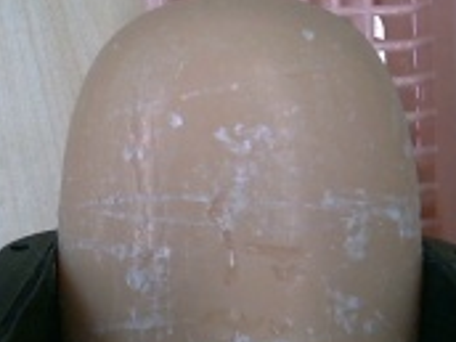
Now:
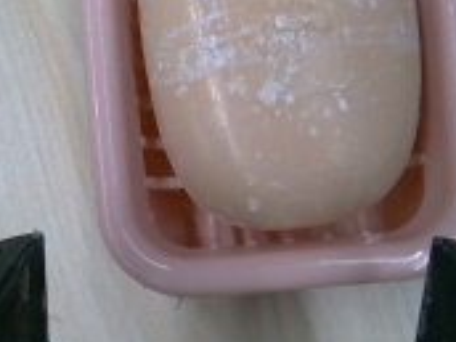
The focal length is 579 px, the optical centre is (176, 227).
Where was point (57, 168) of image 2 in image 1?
hidden
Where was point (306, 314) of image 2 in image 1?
out of view
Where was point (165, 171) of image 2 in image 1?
hidden
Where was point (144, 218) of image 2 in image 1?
hidden
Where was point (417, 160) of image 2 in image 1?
hidden
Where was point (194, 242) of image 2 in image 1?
hidden
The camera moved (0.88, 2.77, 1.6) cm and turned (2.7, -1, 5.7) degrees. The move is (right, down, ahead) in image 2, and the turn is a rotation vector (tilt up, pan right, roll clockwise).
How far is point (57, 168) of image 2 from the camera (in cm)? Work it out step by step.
Match in image 1: hidden, so can't triangulate
Depth ≈ 15.9 cm
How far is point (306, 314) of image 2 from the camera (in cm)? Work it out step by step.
Match in image 1: out of view, so can't triangulate
Depth ≈ 15.4 cm
